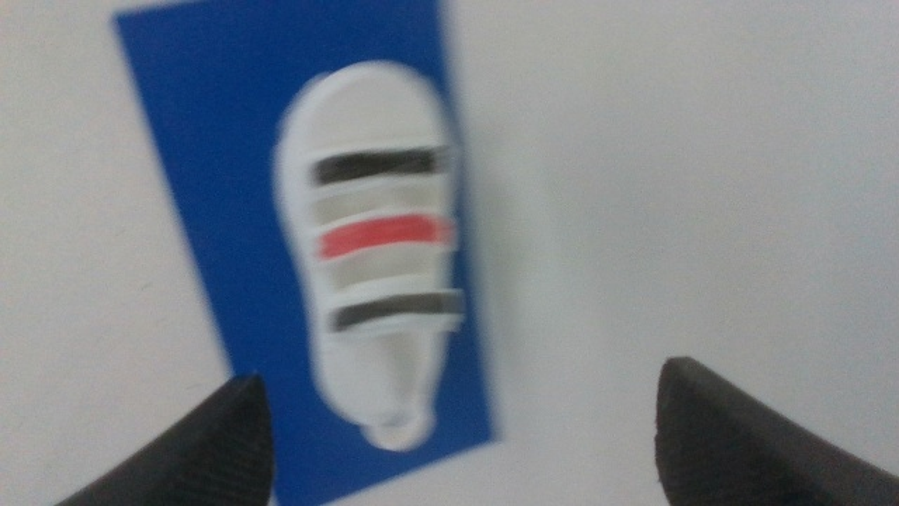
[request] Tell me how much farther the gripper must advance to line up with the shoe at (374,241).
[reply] 8.5 cm.
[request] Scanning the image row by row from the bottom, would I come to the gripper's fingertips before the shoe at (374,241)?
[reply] Yes.
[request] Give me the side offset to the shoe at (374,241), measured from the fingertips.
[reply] 2.7 cm to the left.
